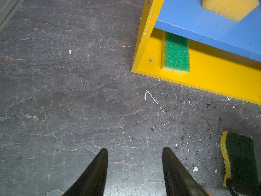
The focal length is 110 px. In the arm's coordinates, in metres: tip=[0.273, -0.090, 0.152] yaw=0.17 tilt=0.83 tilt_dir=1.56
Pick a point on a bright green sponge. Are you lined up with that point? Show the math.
Bright green sponge: pixel (177, 51)
Spot straight below the gripper: (121, 144)
Error right in the picture ≈ 0.129 m
Error up in the picture ≈ 0.201 m
Picture right, in the arm's axes = (cos(yaw), sin(yaw)) = (cos(0.17), sin(0.17)) = (0.986, 0.169)
Picture up, in the arm's axes = (-sin(yaw), cos(yaw)) = (-0.169, 0.986)
Move = error right × picture right + error up × picture up = 0.129 × (0.986, 0.169) + 0.201 × (-0.169, 0.986) = (0.093, 0.220) m
New position = tip + move = (0.273, -0.090) + (0.093, 0.220) = (0.366, 0.130) m
Length of the move = √(0.093² + 0.220²) = 0.239 m
Lined up (within 0.02 m)? 0.239 ≥ 0.02, so no
